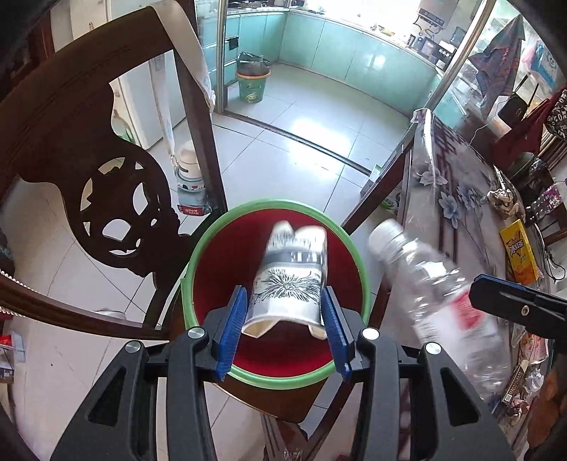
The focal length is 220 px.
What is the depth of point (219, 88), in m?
1.214
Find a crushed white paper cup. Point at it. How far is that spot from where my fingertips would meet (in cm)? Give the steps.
Where the fingertips would meet: pixel (283, 295), depth ~ 13.1 cm
Crushed white paper cup: pixel (291, 277), depth ~ 11.3 cm
Forward = object depth - fingertip depth = 11.3 - 13.1 = -1.8 cm
Right of the fingertips ~ 0.4 cm
Down from the fingertips ~ -1.5 cm
Straight-line distance = sqrt(forward**2 + right**2 + down**2) = sqrt((-1.8)**2 + 0.4**2 + (-1.5)**2) = 2.4 cm
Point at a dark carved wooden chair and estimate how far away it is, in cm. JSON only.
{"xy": [106, 177], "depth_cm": 19.4}
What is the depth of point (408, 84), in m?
1.595
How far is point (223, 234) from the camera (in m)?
0.294
